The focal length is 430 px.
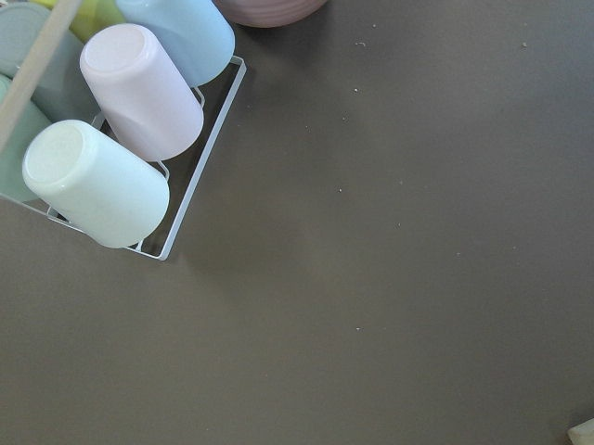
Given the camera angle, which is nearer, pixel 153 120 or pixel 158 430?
pixel 153 120

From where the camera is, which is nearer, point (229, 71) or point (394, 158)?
point (394, 158)

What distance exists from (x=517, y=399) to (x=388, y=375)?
4.34 inches

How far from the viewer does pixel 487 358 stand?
0.380 metres

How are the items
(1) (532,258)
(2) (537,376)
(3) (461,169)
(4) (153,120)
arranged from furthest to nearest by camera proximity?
1. (3) (461,169)
2. (1) (532,258)
3. (2) (537,376)
4. (4) (153,120)

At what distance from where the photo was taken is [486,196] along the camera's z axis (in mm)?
414

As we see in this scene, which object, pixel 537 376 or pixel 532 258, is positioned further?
pixel 532 258

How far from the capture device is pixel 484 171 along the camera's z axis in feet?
1.377

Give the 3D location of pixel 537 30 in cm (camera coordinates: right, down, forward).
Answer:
(25.2, -20.5, 45.1)

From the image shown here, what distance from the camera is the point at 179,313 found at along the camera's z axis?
413mm

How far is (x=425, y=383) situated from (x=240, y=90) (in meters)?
0.343

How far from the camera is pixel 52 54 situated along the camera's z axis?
1.032ft

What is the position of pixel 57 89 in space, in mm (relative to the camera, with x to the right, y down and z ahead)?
(-192, -108, 343)

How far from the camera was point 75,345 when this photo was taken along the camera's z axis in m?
0.414

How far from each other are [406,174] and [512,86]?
0.473 feet

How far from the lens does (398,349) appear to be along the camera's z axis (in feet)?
1.273

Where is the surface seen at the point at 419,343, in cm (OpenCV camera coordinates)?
(11.0, 10.6, 38.8)

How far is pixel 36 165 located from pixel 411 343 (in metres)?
0.328

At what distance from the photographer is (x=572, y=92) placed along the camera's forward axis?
43.1 centimetres

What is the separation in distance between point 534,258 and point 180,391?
347mm

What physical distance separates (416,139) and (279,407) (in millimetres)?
287

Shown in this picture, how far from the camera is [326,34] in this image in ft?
1.545

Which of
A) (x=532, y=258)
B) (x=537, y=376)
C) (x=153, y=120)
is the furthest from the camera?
(x=532, y=258)
